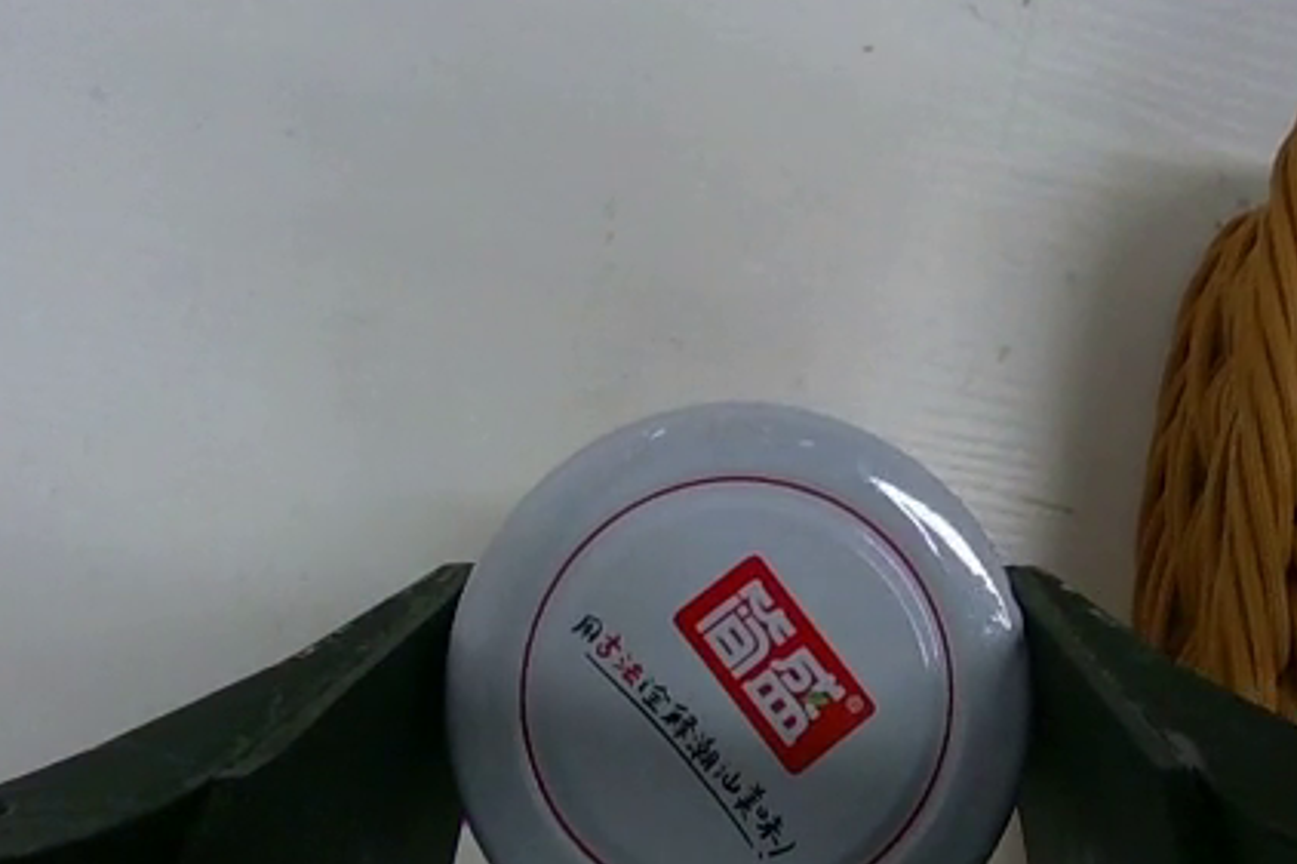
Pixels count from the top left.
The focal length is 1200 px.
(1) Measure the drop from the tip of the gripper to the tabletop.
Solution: The tool tip's height over the tabletop is 7.0 centimeters.
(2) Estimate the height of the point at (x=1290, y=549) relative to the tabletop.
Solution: The point at (x=1290, y=549) is 6.0 centimeters above the tabletop.
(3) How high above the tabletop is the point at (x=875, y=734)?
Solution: Relative to the tabletop, the height of the point at (x=875, y=734) is 9.9 centimeters.
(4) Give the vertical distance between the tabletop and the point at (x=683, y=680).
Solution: The point at (x=683, y=680) is 9.9 centimeters above the tabletop.
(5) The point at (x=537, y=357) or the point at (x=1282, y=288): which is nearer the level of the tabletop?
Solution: The one that's lower is the point at (x=537, y=357).
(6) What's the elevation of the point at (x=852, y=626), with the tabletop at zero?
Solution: Measured up from the tabletop, the point at (x=852, y=626) is at 10.0 centimeters.
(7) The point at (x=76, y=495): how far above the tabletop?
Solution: The point at (x=76, y=495) is 0.0 centimeters above the tabletop.
